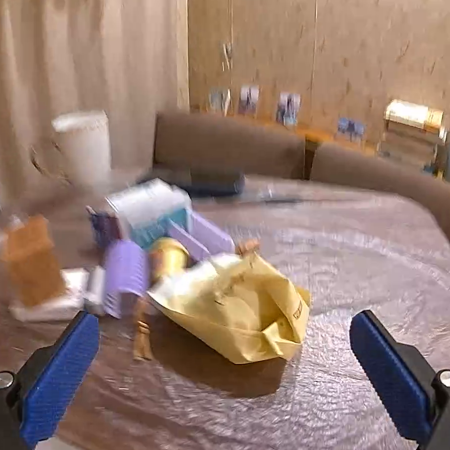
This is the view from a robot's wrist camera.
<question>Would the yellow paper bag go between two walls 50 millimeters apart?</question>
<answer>Nope</answer>
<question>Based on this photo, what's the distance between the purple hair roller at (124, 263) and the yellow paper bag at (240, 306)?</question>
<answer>About 130 millimeters</answer>
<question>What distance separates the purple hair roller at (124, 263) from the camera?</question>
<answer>About 284 millimeters</answer>
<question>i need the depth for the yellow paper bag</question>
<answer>About 217 millimeters</answer>
